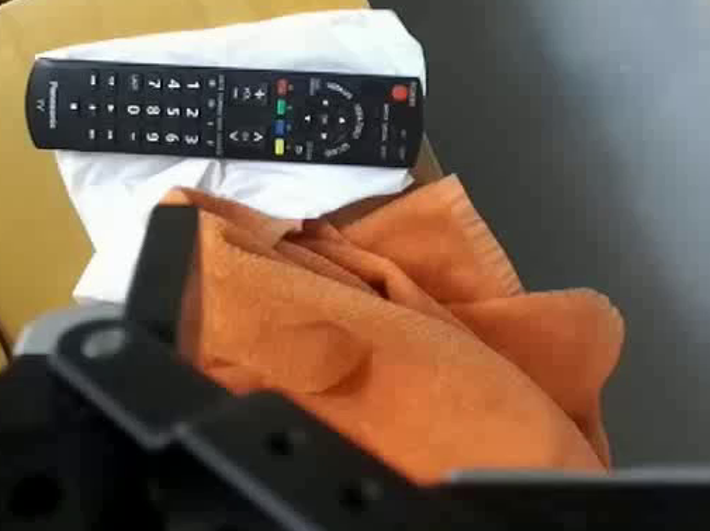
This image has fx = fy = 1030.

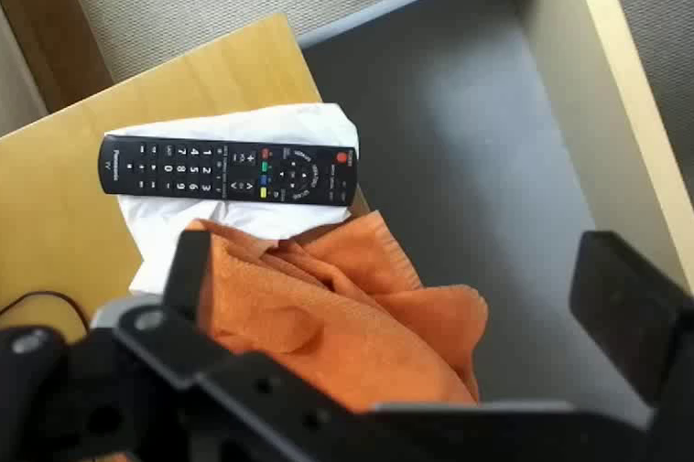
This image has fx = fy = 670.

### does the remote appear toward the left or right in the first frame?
Left

